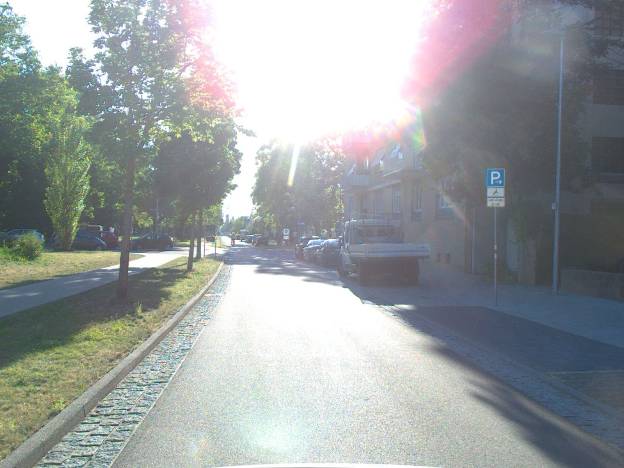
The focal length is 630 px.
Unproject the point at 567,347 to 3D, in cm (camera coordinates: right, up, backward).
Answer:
(370, -157, -922)

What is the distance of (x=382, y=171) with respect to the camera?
41.0m

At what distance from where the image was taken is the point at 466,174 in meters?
23.3

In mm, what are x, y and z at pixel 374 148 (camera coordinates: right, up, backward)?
(4280, 5557, -43182)

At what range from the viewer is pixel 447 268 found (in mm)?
28715

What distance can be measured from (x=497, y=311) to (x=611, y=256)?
12.2m

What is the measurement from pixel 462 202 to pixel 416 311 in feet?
47.6

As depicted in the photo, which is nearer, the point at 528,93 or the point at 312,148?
the point at 528,93

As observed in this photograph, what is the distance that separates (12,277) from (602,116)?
24222 mm

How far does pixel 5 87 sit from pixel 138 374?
5336cm

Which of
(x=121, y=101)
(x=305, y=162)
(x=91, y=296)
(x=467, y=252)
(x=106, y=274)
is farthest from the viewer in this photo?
(x=305, y=162)

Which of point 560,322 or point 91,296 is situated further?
point 91,296

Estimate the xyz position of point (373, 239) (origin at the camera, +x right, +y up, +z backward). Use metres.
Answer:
(2.27, -0.19, -23.58)

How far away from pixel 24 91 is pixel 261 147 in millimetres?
32919

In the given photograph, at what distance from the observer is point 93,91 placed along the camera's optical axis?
38.1 feet

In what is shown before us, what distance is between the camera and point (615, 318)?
493 inches

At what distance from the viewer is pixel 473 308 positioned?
14.4 metres

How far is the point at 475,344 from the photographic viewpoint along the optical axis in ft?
31.0

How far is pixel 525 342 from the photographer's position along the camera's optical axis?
9.64 metres

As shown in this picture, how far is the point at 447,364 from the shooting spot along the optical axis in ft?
25.7

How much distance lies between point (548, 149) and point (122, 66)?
1630 centimetres

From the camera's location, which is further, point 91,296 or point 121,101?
point 91,296

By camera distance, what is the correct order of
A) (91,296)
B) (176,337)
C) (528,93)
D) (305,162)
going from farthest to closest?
(305,162)
(528,93)
(91,296)
(176,337)
